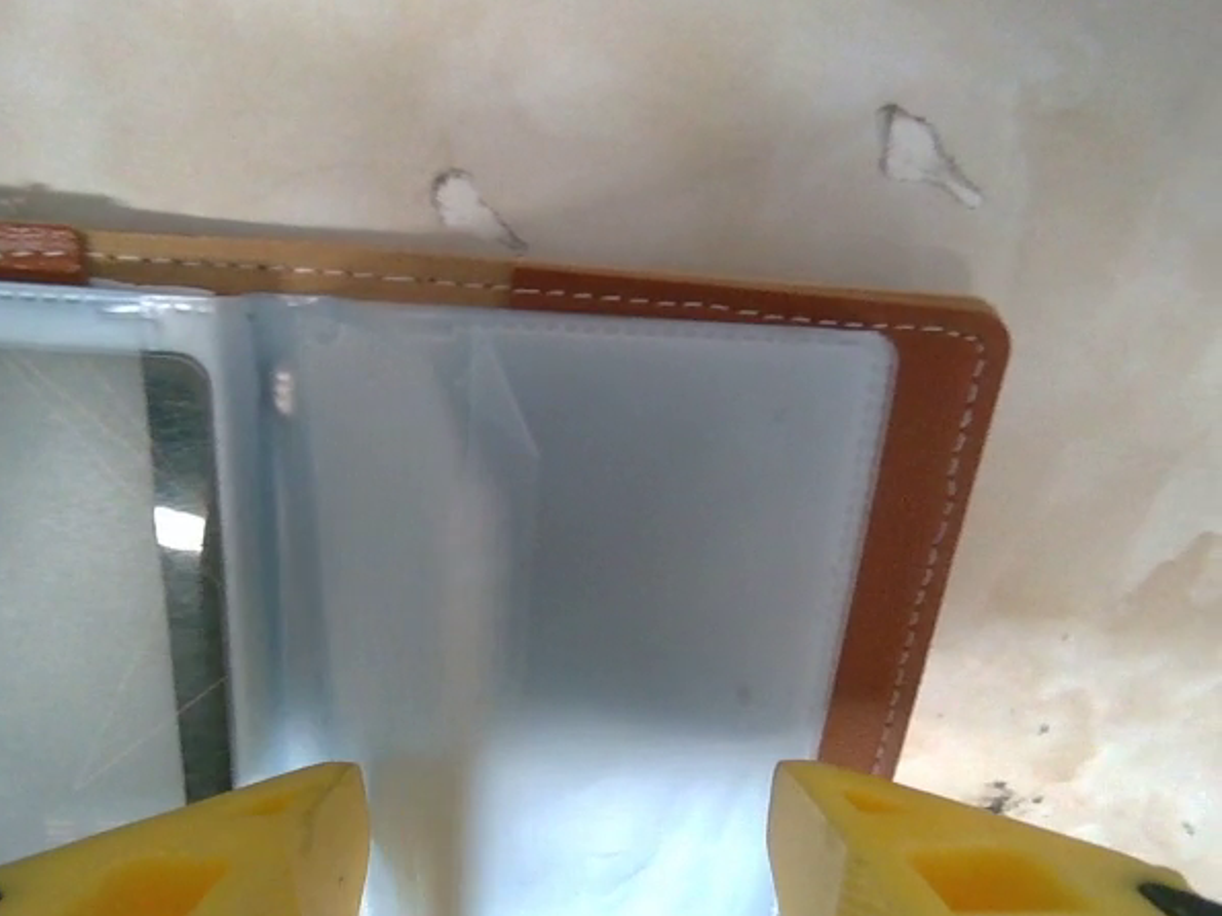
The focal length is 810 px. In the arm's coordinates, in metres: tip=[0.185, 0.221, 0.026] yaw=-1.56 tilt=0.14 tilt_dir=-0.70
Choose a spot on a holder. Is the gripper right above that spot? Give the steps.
Holder: at (925, 528)
Spot straight below the gripper: (559, 726)
Offset right in the picture ≈ 0.048 m
Offset up in the picture ≈ 0.025 m
Picture right, in the arm's axes = (cos(yaw), sin(yaw)) = (cos(-1.56), sin(-1.56)) = (0.011, -1.000)
Picture up, in the arm's axes = (-sin(yaw), cos(yaw)) = (1.000, 0.011)
Move = offset right × picture right + offset up × picture up = 0.048 × (0.011, -1.000) + 0.025 × (1.000, 0.011) = (0.026, -0.048) m
New position = tip + move = (0.185, 0.221) + (0.026, -0.048) = (0.211, 0.173) m
Distance to move = √(0.026² + (-0.048)²) = 0.055 m
Lined up (within 0.02 m)? 0.055 ≥ 0.02, so no
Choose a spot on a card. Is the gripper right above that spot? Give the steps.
Card: at (31, 590)
Spot straight below the gripper: (559, 726)
Offset right in the picture ≈ -0.063 m
Offset up in the picture ≈ 0.023 m
Picture right, in the arm's axes = (cos(yaw), sin(yaw)) = (cos(-1.56), sin(-1.56)) = (0.011, -1.000)
Picture up, in the arm's axes = (-sin(yaw), cos(yaw)) = (1.000, 0.011)
Move = offset right × picture right + offset up × picture up = -0.063 × (0.011, -1.000) + 0.023 × (1.000, 0.011) = (0.022, 0.063) m
New position = tip + move = (0.185, 0.221) + (0.022, 0.063) = (0.207, 0.284) m
Distance to move = √(0.022² + 0.063²) = 0.067 m
Lined up (within 0.02 m)? 0.067 ≥ 0.02, so no
